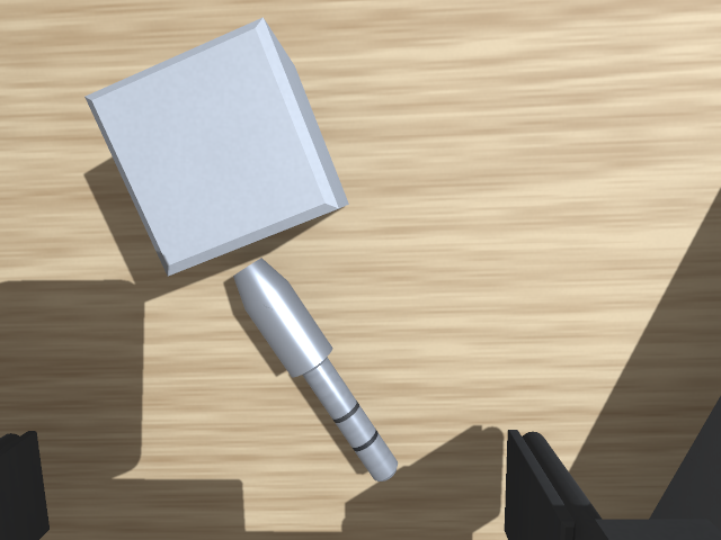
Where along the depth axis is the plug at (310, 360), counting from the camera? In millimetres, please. 92 millimetres.
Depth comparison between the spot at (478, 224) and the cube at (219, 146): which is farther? The spot at (478, 224).
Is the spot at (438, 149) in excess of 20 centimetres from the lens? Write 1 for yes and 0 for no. 0
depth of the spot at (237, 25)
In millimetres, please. 92 millimetres.
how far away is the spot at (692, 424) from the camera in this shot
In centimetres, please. 10.2 centimetres.
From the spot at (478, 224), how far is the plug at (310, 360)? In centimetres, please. 4.4 centimetres.
